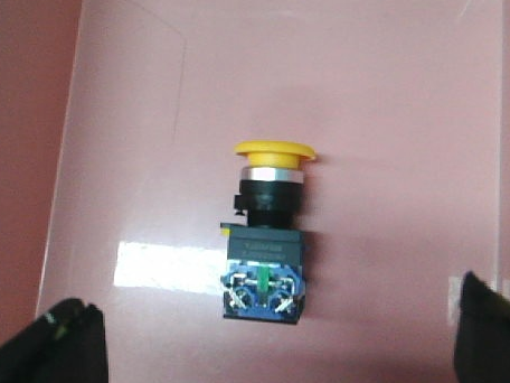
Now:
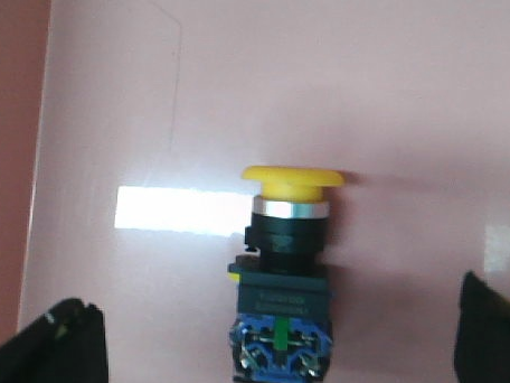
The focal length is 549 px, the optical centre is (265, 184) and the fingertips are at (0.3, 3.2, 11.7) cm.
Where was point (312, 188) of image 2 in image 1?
[290, 156]
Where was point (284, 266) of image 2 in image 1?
[266, 222]
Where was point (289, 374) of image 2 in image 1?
[269, 311]
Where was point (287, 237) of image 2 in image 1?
[269, 197]
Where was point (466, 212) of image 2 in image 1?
[420, 185]
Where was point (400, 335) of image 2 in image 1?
[366, 289]
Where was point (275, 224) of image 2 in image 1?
[259, 186]
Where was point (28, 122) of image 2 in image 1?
[56, 118]
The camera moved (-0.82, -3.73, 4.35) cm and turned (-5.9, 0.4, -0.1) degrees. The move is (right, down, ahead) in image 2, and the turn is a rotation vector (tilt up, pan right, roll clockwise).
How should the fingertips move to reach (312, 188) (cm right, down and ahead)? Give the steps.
Match in image 1: (290, 156)
Lens distortion: small
With the camera's turn undone = (290, 156) rotated by (5.9, -0.4, 0.1) degrees = (287, 99)
Shift in y = 99 - 188 = -89 px
Pixels from centre = 99 - 184 = -85 px
Depth = (focal length * move down - pixels from centre * move ahead) / shift = (549 * (-3.73) - (-85) * 4.35) / (-89) = (-2047.77 - (-369.75)) / (-89) = -1678.02 / (-89) = 18.9 cm
Right of the camera = (x - centre x) * depth / focal length = (312 - 265) * 18.9 / 549 = 1.6 cm
Down from the camera = (y - centre y) * depth / focal length = (188 - 184) * 18.9 / 549 = 0.1 cm
From the fingertips = (right, down, depth) - fingertips = (1.6, 0.1, 18.9) - (0.3, 3.2, 11.7) = (1.3, -3.1, 7.2) cm
Between the fingers? no
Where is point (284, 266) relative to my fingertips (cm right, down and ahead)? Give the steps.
Match in image 1: (266, 222)
Lens distortion: small
With the camera's turn undone = (266, 222) rotated by (5.9, -0.4, 0.1) degrees = (262, 165)
Shift in y = 165 - 266 = -101 px
Pixels from centre = 165 - 184 = -19 px
Depth = (focal length * move down - pixels from centre * move ahead) / shift = (549 * (-3.73) - (-19) * 4.35) / (-101) = (-2047.77 - (-82.65)) / (-101) = -1965.12 / (-101) = 19.5 cm
Right of the camera = (x - centre x) * depth / focal length = (284 - 265) * 19.5 / 549 = 0.7 cm
Down from the camera = (y - centre y) * depth / focal length = (266 - 184) * 19.5 / 549 = 2.9 cm
From the fingertips = (right, down, depth) - fingertips = (0.7, 2.9, 19.5) - (0.3, 3.2, 11.7) = (0.4, -0.3, 7.8) cm
Between the fingers? no
